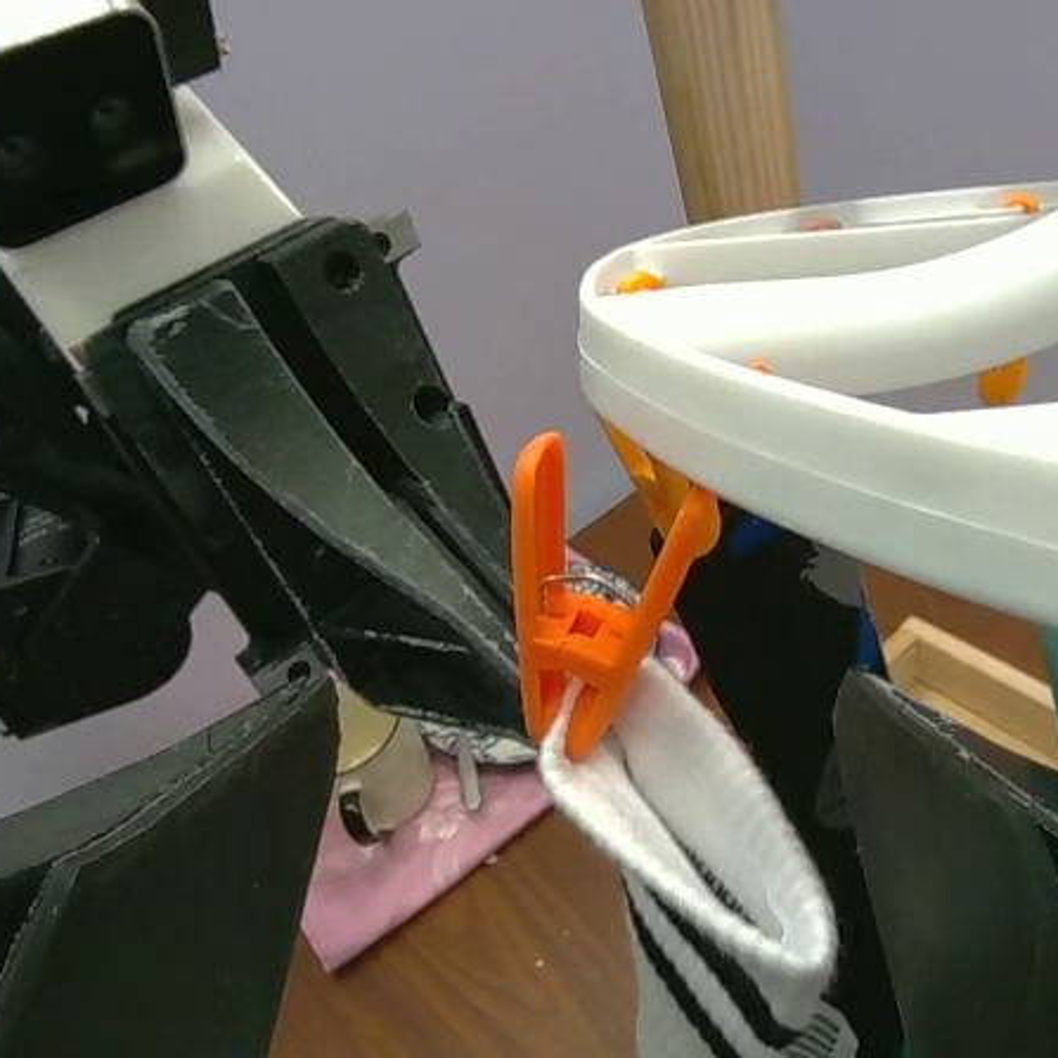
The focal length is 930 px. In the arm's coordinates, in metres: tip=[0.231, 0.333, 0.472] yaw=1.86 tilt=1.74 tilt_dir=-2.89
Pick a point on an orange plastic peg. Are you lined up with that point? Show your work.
Orange plastic peg: at (585, 626)
Spot straight below the gripper: (585, 699)
Error right in the image: about 0.002 m
Error up in the image: about 0.010 m
Image right, in the arm's axes = (cos(yaw), sin(yaw)) = (cos(1.86), sin(1.86)) = (-0.285, 0.958)
Image up, in the arm's axes = (-sin(yaw), cos(yaw)) = (-0.958, -0.285)
Move = error right * image right + error up * image up = 0.002 * (-0.285, 0.958) + 0.010 * (-0.958, -0.285) = (-0.010, -0.001) m
Target = tip + move = (0.231, 0.333) + (-0.010, -0.001) = (0.221, 0.332) m
Length of the move = sqrt((-0.010)^2 + (-0.001)^2) = 0.010 m
Lined up (within 0.02 m)? 0.010 < 0.02, so yes
